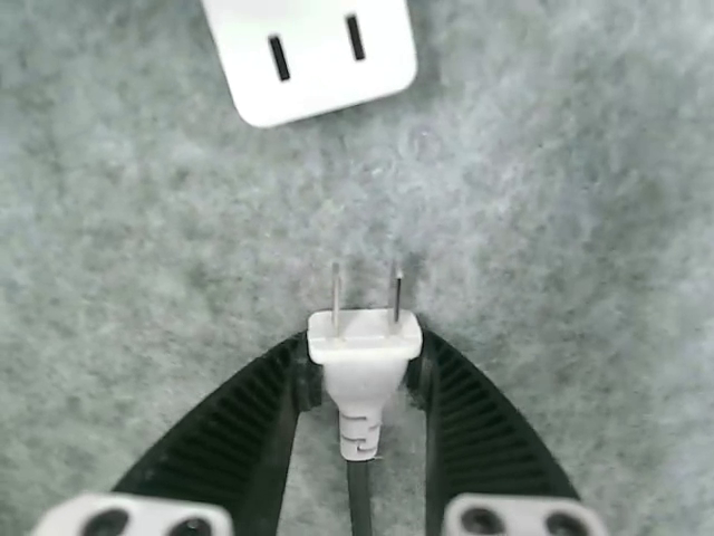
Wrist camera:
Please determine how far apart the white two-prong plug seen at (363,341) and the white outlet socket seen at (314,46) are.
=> 5.8 centimetres
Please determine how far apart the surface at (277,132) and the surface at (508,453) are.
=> 7.4 centimetres
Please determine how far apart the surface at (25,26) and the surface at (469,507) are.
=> 11.1 centimetres
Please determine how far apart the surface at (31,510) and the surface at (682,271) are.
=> 17.3 centimetres
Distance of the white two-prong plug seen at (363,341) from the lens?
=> 10.7 centimetres
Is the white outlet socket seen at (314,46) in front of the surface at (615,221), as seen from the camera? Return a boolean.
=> true
